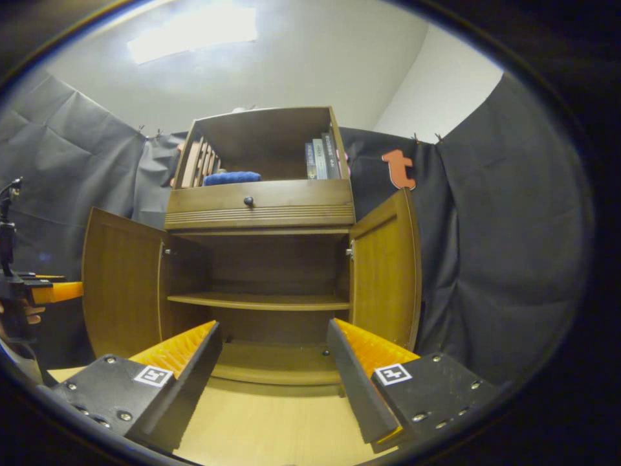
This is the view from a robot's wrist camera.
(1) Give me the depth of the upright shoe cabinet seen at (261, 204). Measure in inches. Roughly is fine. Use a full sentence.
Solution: In this image, the depth of the upright shoe cabinet seen at (261, 204) is roughly 21in.
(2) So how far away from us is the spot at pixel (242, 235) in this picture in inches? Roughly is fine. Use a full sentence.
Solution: The spot at pixel (242, 235) has a depth from the camera of 21in.
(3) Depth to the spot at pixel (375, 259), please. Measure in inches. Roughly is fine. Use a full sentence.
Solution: From the lens, the spot at pixel (375, 259) is about 16in away.
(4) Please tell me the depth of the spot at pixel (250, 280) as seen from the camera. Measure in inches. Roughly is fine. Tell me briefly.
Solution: The depth of the spot at pixel (250, 280) is 33in.
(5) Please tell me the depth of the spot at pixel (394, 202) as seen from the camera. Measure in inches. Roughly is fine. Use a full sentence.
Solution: From the viewpoint of this photo, the spot at pixel (394, 202) is 12in away.
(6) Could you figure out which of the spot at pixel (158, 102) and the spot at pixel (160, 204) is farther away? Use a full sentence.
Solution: Looking at the spot at pixel (158, 102) and the spot at pixel (160, 204), the one further back is the spot at pixel (158, 102).
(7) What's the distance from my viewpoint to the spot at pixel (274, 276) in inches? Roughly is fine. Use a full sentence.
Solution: From where the picture was taken, the spot at pixel (274, 276) is about 34in away.
